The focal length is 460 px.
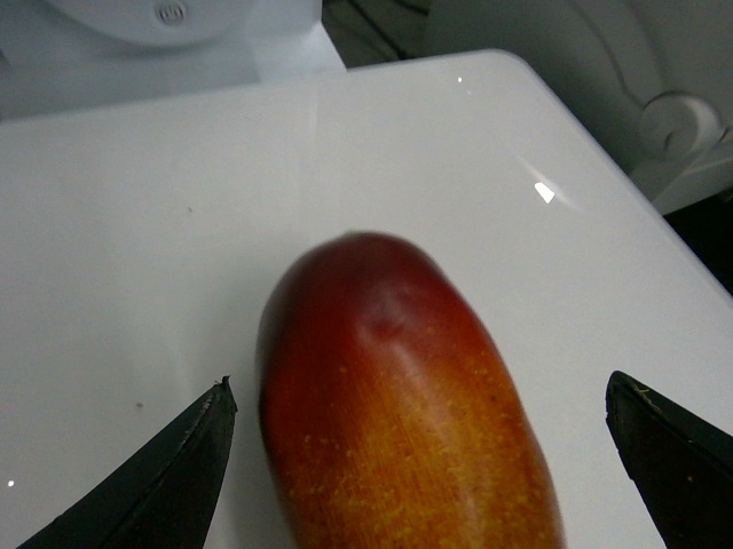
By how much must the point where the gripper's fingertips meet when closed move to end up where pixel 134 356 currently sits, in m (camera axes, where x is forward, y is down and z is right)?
(0.042, 0.000, -0.085)

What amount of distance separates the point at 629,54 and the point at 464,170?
98 millimetres

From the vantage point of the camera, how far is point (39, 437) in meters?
0.13

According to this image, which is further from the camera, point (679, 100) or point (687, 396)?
point (679, 100)

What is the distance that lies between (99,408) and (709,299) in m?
0.23

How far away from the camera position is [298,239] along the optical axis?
17.3 cm

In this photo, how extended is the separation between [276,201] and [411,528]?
0.13 meters

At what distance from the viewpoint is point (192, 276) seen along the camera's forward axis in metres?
0.16

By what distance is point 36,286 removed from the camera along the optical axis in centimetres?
14.9

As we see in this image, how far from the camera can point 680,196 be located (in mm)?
273

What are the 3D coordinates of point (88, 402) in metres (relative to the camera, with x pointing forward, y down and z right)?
(0.134, 0.035, -0.085)

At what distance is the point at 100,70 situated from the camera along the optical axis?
0.718 feet

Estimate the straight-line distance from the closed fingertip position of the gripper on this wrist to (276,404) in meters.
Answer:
0.03

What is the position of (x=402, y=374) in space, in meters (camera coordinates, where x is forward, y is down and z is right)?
(0.090, 0.018, 0.005)

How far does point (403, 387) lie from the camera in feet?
0.29

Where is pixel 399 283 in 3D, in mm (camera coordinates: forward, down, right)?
(104, 0, 5)

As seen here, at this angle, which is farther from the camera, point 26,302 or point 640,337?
point 640,337

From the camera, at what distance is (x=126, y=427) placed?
0.433ft

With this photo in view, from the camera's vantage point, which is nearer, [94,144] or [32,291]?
[32,291]

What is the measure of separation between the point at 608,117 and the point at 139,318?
9.26 inches

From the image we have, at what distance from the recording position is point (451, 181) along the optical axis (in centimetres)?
20.4

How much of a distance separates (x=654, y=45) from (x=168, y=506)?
25.1 cm

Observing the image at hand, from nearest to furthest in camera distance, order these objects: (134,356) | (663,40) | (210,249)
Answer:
1. (134,356)
2. (210,249)
3. (663,40)

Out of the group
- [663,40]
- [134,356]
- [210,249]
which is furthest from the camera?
[663,40]

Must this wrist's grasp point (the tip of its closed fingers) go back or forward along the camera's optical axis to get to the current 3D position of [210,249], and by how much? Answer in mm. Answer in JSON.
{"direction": "forward", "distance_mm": 65}

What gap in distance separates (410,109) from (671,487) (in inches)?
7.47

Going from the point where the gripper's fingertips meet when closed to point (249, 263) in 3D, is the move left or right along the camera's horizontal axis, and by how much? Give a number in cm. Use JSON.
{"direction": "left", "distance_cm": 5.5}
